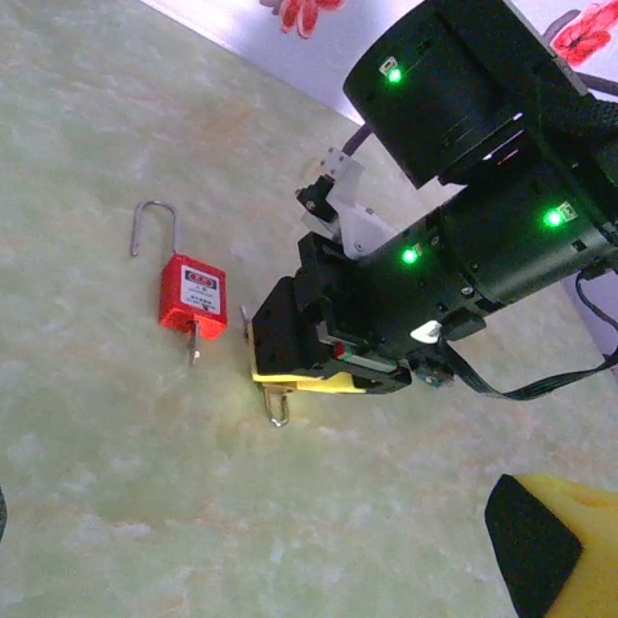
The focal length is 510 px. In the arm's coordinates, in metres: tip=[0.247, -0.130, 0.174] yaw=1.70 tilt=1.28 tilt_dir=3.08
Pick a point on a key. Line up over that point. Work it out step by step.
Key: pixel (192, 345)
Going straight down, the gripper lands at: (24, 603)
Offset right in the picture ≈ 0.057 m
Offset up in the picture ≈ 0.145 m
Picture right, in the arm's axes = (cos(yaw), sin(yaw)) = (cos(1.70), sin(1.70)) = (-0.129, 0.992)
Picture up, in the arm's axes = (-sin(yaw), cos(yaw)) = (-0.992, -0.129)
Move = offset right × picture right + offset up × picture up = 0.057 × (-0.129, 0.992) + 0.145 × (-0.992, -0.129) = (-0.151, 0.038) m
New position = tip + move = (0.247, -0.130) + (-0.151, 0.038) = (0.096, -0.092) m
Length of the move = √((-0.151)² + 0.038²) = 0.156 m
Lined up to begin with (within 0.02 m)? 0.156 ≥ 0.02, so no
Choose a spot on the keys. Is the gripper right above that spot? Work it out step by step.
Keys: pixel (278, 410)
Going straight down, the gripper lands at: (24, 603)
Offset right in the picture ≈ 0.125 m
Offset up in the picture ≈ 0.125 m
Picture right, in the arm's axes = (cos(yaw), sin(yaw)) = (cos(1.70), sin(1.70)) = (-0.129, 0.992)
Picture up, in the arm's axes = (-sin(yaw), cos(yaw)) = (-0.992, -0.129)
Move = offset right × picture right + offset up × picture up = 0.125 × (-0.129, 0.992) + 0.125 × (-0.992, -0.129) = (-0.140, 0.108) m
New position = tip + move = (0.247, -0.130) + (-0.140, 0.108) = (0.107, -0.022) m
Length of the move = √((-0.140)² + 0.108²) = 0.177 m
Lined up (within 0.02 m)? 0.177 ≥ 0.02, so no
